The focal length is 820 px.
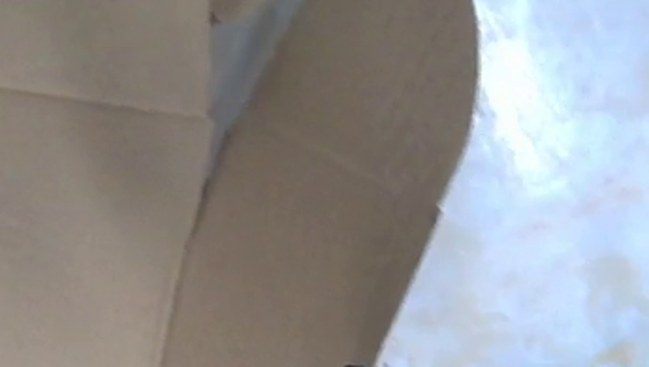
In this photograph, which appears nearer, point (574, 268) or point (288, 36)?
point (288, 36)

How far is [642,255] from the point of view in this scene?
0.795ft

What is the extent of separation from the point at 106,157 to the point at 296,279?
0.193 feet

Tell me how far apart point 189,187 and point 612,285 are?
0.120 m

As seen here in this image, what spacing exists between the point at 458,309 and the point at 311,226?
0.186ft

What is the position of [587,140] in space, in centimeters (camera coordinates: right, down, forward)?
(6.5, -1.0, 23.1)

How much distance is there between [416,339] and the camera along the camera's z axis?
24.6 cm

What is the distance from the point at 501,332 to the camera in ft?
0.808

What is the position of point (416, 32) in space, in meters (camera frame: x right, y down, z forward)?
(0.020, -0.034, 0.202)

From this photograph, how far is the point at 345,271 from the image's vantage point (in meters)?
0.217

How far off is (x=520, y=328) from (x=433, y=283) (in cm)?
2.9

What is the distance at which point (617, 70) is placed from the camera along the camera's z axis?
22.6cm

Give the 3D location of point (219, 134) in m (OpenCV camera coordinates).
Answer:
(-0.027, -0.012, 0.208)

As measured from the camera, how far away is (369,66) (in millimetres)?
203

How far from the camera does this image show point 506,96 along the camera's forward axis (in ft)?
0.740

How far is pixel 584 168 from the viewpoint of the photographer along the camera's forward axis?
0.233 metres

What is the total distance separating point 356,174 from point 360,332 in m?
0.043

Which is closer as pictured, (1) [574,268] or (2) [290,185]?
(2) [290,185]

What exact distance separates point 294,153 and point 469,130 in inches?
1.66

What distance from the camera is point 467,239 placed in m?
0.237
